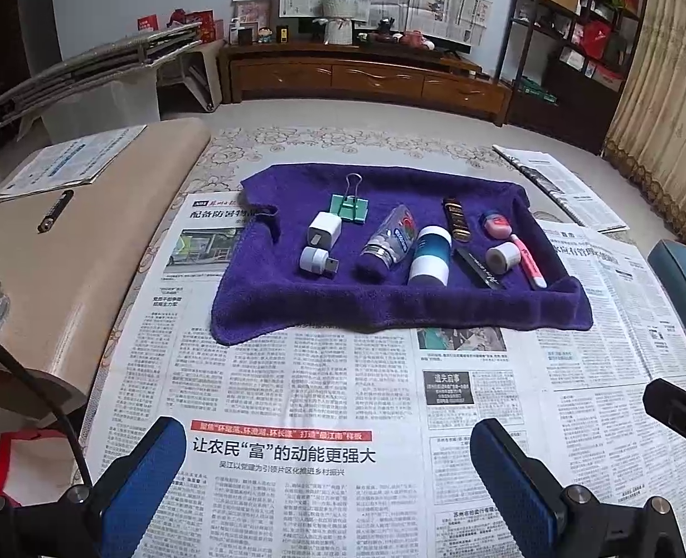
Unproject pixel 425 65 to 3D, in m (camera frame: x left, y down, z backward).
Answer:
(-0.523, -1.359, -1.818)

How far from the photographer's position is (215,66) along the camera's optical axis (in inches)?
66.06

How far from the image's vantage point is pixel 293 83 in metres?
1.840

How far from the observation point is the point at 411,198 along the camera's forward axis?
0.431 metres

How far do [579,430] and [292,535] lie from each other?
25.9cm

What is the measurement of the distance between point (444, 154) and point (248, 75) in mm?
1754

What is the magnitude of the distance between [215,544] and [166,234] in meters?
0.328

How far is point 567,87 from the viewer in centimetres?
183.3

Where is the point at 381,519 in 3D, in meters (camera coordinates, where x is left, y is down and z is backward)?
(-0.028, 0.157, -0.185)

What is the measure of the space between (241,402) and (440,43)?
2.337 m

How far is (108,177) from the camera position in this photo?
374 mm

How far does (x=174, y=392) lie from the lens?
0.771 feet

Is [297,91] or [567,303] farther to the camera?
[297,91]

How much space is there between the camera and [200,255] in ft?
1.119

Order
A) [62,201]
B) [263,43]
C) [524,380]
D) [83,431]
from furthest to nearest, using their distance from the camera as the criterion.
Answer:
[263,43] > [62,201] > [524,380] > [83,431]

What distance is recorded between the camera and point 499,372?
27.2cm

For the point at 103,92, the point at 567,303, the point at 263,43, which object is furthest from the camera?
the point at 263,43

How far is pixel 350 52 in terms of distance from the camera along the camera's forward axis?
1.753 meters

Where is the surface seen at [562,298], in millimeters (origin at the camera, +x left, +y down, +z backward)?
(-221, 12, -295)

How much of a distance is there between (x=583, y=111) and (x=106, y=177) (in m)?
2.925

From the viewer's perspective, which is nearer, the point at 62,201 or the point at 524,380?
the point at 524,380

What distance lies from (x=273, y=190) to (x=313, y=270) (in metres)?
0.120

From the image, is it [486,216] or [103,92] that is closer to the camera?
[486,216]
